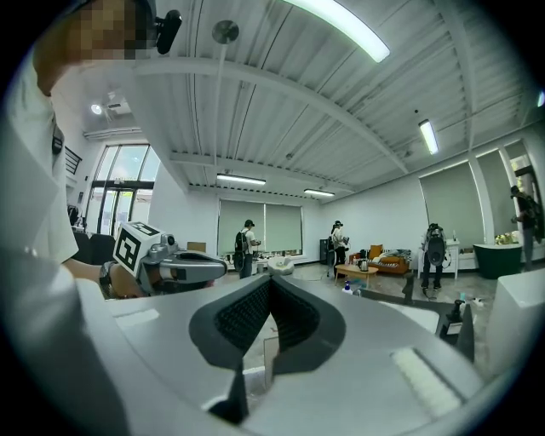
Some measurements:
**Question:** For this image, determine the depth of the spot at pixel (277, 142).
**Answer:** 223 cm

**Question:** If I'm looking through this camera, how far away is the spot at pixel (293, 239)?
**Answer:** 540 cm

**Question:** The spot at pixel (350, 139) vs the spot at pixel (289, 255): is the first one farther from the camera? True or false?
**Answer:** false

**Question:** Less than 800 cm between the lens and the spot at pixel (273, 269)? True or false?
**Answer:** true

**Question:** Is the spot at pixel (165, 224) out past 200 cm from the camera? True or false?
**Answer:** true

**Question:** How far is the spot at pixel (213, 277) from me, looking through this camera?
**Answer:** 17 cm

